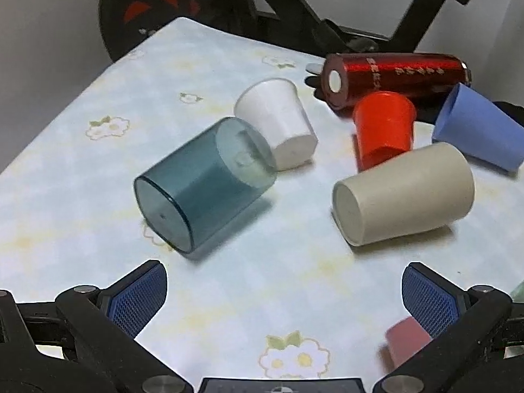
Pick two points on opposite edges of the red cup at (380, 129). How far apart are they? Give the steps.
Actual span ≈ 5.7 cm
Edge pixels: (355, 132), (413, 126)
Span in pixels = √((413 - 355)² + (132 - 126)²) = 58 px
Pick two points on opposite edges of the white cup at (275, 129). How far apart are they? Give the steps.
Actual span ≈ 8.6 cm
Edge pixels: (257, 83), (292, 169)
Span in pixels = √((292 - 257)² + (169 - 83)²) = 93 px
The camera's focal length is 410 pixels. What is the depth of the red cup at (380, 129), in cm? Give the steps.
Distance from the camera = focal length · actual span / span in pixels = 410 · 5.7 / 58 = 40.3 cm
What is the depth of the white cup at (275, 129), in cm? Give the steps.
Distance from the camera = focal length · actual span / span in pixels = 410 · 8.6 / 93 = 37.9 cm
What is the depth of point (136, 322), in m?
0.11
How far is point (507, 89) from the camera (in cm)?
89.2
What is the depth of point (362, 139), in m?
0.38
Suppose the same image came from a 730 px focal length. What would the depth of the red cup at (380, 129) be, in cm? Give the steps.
Distance from the camera = focal length · actual span / span in pixels = 730 · 5.7 / 58 = 71.7 cm
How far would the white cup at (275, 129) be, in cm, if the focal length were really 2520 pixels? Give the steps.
Distance from the camera = focal length · actual span / span in pixels = 2520 · 8.6 / 93 = 233.0 cm
